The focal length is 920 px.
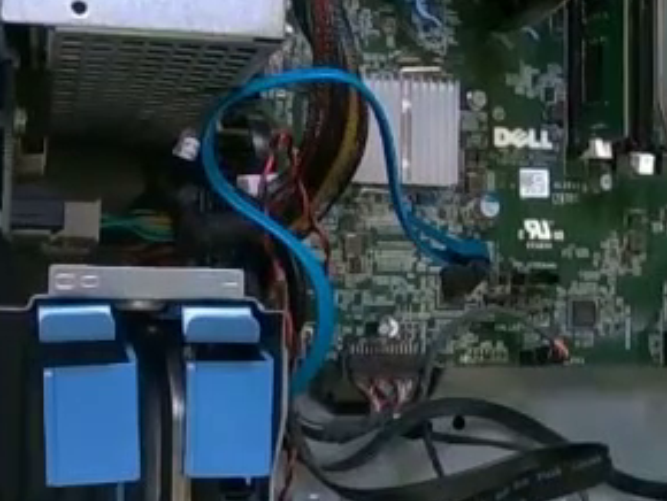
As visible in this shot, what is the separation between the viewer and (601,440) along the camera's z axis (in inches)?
15.88

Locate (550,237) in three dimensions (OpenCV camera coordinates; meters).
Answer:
(0.086, -0.005, 0.387)

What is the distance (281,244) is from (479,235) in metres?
0.13

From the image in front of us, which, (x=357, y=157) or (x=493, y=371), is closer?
(x=357, y=157)

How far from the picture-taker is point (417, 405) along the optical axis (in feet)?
1.17

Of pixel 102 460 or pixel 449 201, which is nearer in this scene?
pixel 102 460

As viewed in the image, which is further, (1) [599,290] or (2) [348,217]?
(1) [599,290]

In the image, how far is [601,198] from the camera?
39.6cm

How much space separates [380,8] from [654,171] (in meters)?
0.13

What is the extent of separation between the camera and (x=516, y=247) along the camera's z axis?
38.2 centimetres

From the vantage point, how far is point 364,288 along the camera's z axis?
1.176ft

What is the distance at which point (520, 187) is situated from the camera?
1.253 feet

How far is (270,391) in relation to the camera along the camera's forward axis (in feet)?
0.67

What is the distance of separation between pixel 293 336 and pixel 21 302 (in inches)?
3.65

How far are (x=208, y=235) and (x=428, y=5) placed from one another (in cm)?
15.0

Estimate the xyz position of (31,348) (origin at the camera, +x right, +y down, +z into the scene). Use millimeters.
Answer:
(-67, 22, 194)

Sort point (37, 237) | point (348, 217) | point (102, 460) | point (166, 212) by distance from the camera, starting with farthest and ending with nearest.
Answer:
point (348, 217) > point (166, 212) > point (37, 237) > point (102, 460)

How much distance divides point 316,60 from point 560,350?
16.0 centimetres

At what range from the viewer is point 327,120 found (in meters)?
0.29

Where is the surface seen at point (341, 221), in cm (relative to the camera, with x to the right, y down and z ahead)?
(0.2, -1.1, 35.6)

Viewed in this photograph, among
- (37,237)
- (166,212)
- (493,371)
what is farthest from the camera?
(493,371)

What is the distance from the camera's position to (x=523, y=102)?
1.262 feet

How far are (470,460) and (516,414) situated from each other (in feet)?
0.09
